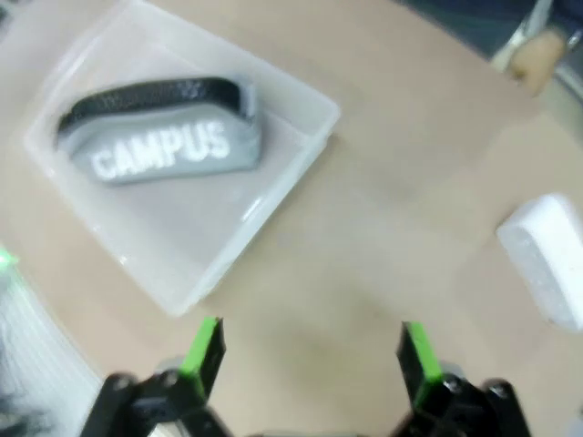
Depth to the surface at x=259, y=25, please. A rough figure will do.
0.35 m
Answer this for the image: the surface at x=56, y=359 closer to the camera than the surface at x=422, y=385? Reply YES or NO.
NO
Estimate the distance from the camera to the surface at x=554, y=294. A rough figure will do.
0.24 m
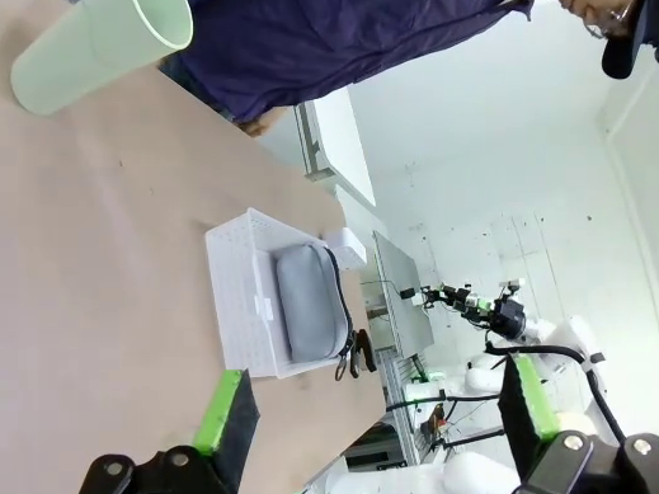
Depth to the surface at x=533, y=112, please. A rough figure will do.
3.10 m
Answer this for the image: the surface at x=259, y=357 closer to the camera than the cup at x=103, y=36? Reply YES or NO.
NO
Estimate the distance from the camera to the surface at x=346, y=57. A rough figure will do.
0.66 m
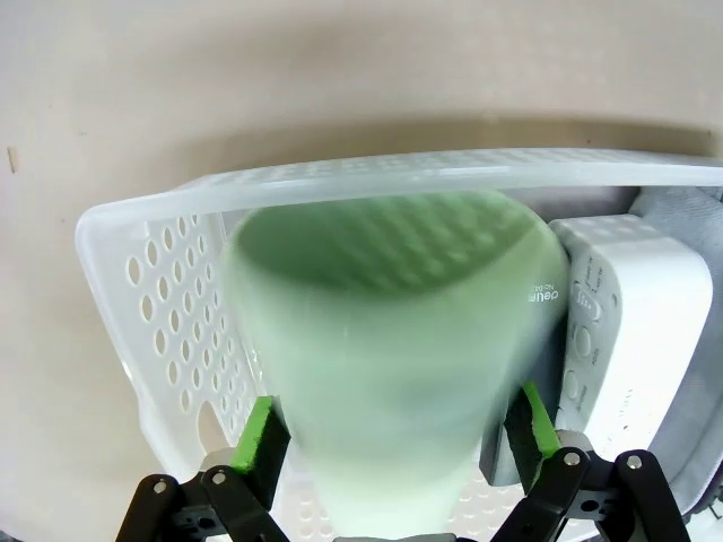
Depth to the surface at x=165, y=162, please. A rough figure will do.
0.15 m
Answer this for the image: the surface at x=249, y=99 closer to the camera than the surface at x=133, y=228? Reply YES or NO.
NO
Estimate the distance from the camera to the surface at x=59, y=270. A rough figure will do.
0.16 m
